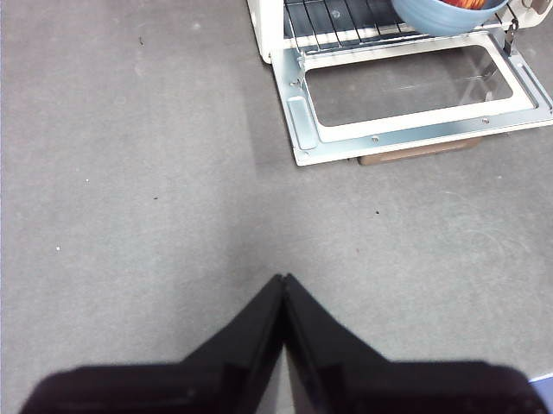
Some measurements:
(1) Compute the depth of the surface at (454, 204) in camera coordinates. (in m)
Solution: Its depth is about 0.417 m.
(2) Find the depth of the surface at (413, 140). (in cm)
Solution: It's 40.1 cm away.
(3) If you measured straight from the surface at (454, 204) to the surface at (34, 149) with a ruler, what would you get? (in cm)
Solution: 46.7 cm or so.
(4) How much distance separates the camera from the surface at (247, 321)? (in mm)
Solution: Around 96 mm.
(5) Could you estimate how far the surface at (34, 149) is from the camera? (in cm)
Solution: Roughly 44.6 cm.
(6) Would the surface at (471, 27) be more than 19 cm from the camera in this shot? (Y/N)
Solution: Y.
